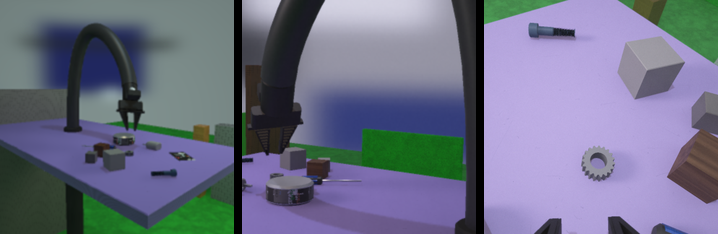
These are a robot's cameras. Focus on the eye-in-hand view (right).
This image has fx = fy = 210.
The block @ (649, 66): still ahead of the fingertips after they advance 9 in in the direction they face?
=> No
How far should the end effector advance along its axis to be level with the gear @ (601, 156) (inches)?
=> 3.6 in
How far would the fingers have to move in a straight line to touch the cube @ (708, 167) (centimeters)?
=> 11.1 cm
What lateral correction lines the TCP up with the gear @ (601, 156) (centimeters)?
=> Right: 1.6 cm
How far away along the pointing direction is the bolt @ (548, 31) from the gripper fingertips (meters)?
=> 0.182 m
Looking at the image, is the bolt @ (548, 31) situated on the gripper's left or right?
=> Left
